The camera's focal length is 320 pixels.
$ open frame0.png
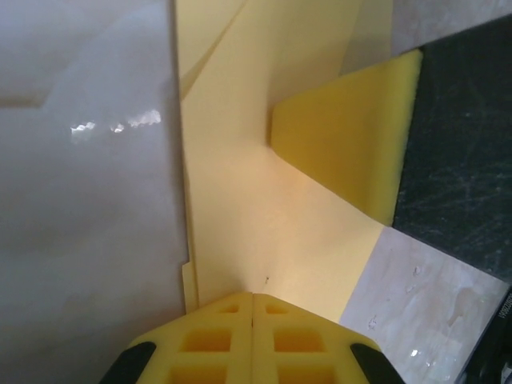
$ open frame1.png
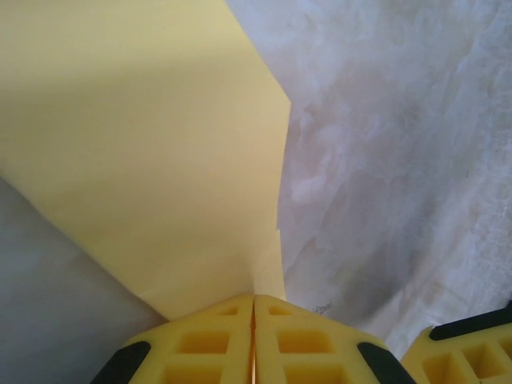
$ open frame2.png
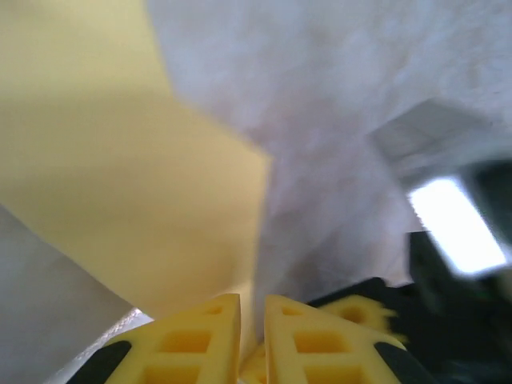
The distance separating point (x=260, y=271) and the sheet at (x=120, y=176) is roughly 2.7 inches.
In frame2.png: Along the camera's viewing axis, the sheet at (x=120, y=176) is 3.6 inches out.
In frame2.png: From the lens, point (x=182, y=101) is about 4.0 inches away.
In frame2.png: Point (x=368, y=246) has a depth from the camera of 7.3 inches.
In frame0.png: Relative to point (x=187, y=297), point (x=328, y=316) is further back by 1.7 inches.
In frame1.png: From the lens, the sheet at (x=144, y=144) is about 2.6 inches away.
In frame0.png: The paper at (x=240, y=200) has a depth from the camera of 3.5 inches.
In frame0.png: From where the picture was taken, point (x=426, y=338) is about 7.9 inches away.
